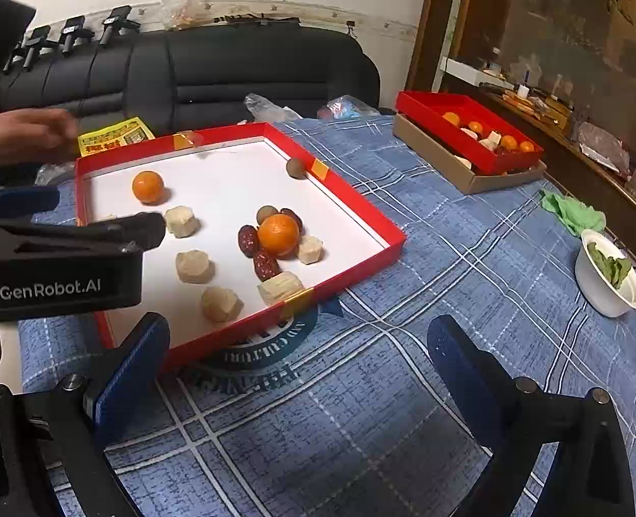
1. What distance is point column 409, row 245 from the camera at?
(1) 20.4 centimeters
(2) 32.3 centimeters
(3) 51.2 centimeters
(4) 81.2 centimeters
2
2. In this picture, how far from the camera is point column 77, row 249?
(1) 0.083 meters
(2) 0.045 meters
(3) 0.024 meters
1
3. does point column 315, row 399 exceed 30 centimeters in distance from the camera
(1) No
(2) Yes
1
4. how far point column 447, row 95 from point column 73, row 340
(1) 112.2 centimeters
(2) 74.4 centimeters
2
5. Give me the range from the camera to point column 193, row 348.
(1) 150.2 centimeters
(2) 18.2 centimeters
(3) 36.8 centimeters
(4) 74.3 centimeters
2
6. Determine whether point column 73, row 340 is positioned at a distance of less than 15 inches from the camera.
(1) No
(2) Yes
2
